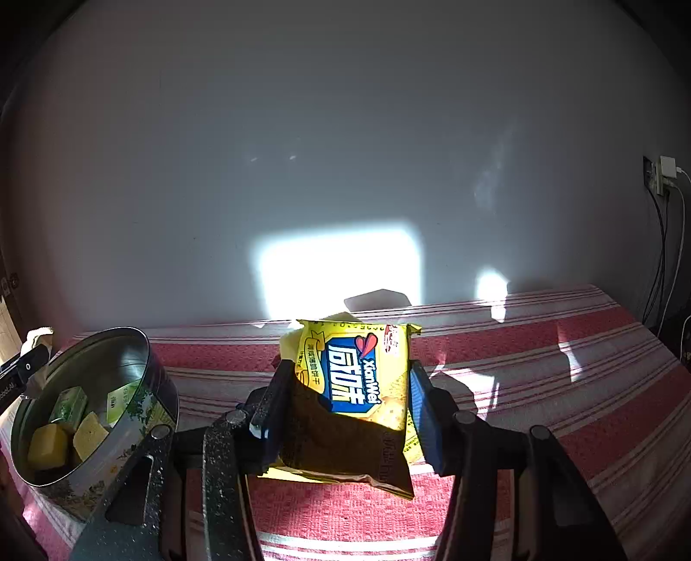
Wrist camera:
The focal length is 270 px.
Taking depth into account, what's the distance between the surface at (x=507, y=119) and the yellow biscuit packet at (x=354, y=379)? In cm, please. Number only. 36.0
Is the surface at (x=507, y=119) nearer to the point the photo was taken from than the yellow biscuit packet at (x=354, y=379)? No
Where along the depth axis is the surface at (x=520, y=341), counting from the camera? In cm, please. Number only. 29.9
How far does the surface at (x=439, y=316) lie from the point of view of this shot? In cm, please. Number only. 37.3
The surface at (x=217, y=190) is how far from the camera? In cm, please. Number only. 30.1
How far back from the lens is the surface at (x=236, y=303)? In cm, please. Number only. 37.8
What is the depth value of the surface at (x=283, y=243)? In cm, please. Number only. 34.4
From this vantage point, how far off is the surface at (x=438, y=268)? In cm, please. Number only. 35.8
